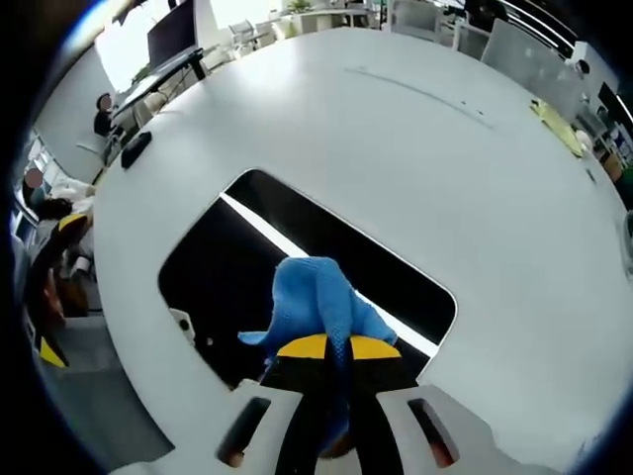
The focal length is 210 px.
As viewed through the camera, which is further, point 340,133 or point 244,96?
point 244,96

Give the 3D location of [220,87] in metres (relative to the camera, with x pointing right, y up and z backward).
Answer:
(-0.255, 0.363, -0.340)

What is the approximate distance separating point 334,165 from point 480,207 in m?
0.150

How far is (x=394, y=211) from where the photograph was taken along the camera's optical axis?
0.551 ft

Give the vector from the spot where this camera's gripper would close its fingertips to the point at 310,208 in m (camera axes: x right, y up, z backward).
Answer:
(-0.027, 0.083, -0.042)

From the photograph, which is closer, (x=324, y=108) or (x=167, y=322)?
(x=167, y=322)

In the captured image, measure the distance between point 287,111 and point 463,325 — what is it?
0.314m

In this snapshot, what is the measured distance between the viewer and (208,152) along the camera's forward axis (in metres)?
0.227

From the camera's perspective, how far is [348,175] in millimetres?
186

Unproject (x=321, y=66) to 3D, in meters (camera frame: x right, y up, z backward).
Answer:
(-0.014, 0.359, -0.316)

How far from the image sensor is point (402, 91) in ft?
0.828

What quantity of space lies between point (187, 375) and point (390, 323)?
6.98 inches

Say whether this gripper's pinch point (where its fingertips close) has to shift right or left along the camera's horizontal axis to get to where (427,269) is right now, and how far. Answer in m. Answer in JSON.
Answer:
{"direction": "right", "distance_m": 0.064}

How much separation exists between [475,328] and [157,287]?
288 millimetres

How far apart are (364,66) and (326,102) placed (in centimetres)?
18.3

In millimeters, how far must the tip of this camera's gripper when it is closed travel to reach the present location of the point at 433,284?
70

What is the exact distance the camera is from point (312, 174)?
190 millimetres

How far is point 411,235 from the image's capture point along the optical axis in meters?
0.158

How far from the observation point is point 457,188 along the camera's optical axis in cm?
17.3

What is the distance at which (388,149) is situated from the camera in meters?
0.197

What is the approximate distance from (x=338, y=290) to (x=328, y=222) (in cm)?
6.4

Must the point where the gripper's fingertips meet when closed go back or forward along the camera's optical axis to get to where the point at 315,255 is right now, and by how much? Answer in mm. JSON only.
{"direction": "forward", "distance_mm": 25}

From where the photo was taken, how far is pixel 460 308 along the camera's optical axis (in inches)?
5.17

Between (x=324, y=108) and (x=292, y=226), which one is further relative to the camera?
(x=324, y=108)

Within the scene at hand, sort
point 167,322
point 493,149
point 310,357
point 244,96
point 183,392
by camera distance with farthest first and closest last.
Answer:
point 244,96 > point 493,149 > point 167,322 > point 183,392 > point 310,357

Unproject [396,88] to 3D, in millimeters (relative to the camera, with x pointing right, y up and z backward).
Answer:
(109, 248, -257)

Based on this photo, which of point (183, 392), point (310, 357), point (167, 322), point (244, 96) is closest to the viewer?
point (310, 357)
